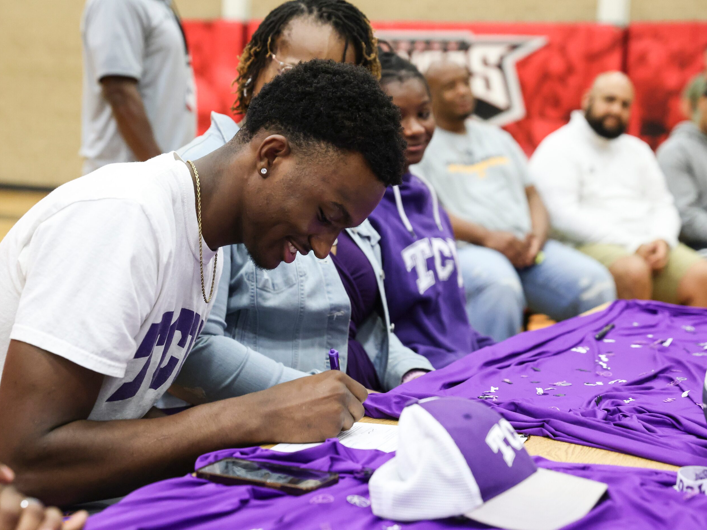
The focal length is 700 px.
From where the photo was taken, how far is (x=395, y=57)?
94.7 inches

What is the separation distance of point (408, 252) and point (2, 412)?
1.32m

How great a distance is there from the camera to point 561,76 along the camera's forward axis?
6025 mm

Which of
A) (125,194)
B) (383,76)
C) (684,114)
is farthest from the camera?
(684,114)

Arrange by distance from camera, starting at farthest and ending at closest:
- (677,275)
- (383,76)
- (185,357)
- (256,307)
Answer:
(677,275) > (383,76) > (256,307) > (185,357)

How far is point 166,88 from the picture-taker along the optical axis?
279cm

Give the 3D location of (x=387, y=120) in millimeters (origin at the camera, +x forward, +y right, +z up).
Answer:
(1162, 56, 239)

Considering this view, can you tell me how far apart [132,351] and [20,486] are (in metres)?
0.23

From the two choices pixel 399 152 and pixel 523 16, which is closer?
pixel 399 152

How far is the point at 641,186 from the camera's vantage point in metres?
4.00

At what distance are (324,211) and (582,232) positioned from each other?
287cm

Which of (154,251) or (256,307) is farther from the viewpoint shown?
(256,307)

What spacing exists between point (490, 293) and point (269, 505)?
219cm

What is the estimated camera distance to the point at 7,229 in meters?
6.09

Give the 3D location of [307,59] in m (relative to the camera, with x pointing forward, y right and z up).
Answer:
(1.66, -0.11, 0.49)

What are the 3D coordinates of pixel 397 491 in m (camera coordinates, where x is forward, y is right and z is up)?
(0.87, 0.05, -0.28)

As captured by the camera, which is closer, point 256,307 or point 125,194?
point 125,194

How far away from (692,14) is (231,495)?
6803mm

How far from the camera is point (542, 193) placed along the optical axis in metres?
3.83

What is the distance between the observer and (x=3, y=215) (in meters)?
7.01

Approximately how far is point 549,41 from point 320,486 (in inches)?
233

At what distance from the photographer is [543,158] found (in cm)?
390

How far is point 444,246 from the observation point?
220 cm
